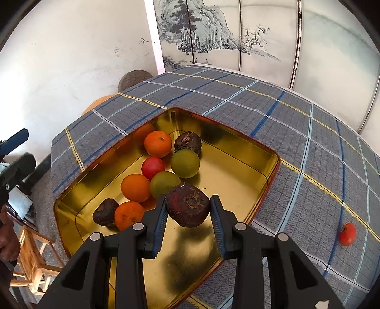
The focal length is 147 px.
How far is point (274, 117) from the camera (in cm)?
26.4
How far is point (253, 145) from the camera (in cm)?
16.0
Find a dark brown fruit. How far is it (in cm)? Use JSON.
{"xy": [188, 205], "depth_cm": 10.1}
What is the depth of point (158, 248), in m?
0.07
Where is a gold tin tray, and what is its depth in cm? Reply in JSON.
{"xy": [237, 180], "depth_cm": 18.1}
